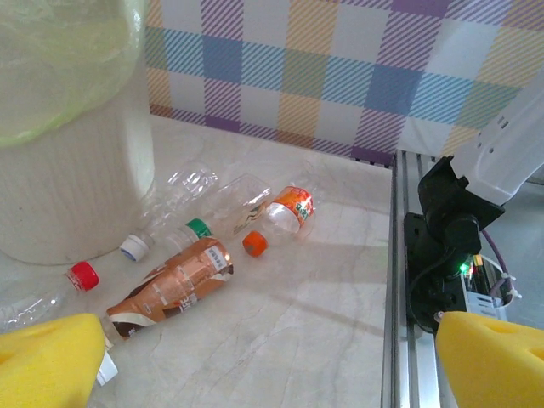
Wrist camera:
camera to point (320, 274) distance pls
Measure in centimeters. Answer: 44 cm
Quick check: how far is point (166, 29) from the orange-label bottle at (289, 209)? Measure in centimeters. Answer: 51 cm
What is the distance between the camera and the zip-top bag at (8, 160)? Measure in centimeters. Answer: Not found
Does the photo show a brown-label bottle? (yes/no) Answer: Yes
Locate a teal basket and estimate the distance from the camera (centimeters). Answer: No teal basket in this image
